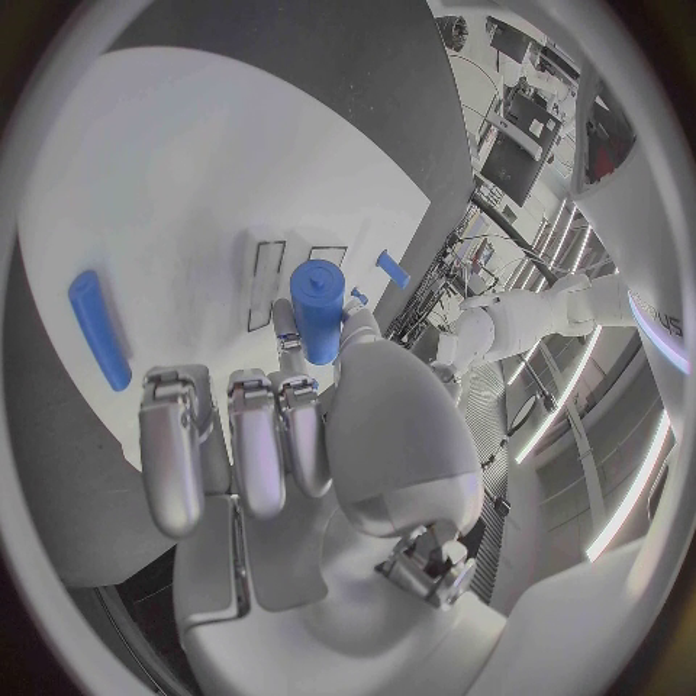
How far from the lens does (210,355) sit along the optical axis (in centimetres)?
12.7

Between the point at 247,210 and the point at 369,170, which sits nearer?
the point at 247,210

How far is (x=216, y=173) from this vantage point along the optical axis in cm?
6.4

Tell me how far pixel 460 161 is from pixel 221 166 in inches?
14.84

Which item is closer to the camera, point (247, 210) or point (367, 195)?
point (247, 210)

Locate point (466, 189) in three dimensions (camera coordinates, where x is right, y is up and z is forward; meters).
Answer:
(0.308, 0.314, 0.366)

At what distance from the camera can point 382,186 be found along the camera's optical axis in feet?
0.51

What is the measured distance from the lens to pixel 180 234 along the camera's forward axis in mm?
67

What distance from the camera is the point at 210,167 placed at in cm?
6.1

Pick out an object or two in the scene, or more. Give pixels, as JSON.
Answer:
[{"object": "cylinder", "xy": [313, 308]}]

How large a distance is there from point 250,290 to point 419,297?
0.67 metres

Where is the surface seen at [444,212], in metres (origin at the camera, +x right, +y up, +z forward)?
(0.220, 0.232, 0.348)

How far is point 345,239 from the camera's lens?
0.17 metres

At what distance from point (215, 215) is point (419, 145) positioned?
20.2cm

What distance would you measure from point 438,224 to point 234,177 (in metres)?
0.42

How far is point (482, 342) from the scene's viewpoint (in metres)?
0.31

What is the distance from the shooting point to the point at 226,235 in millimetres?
87

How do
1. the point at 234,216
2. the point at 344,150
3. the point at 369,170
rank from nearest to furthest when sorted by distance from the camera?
the point at 234,216
the point at 344,150
the point at 369,170
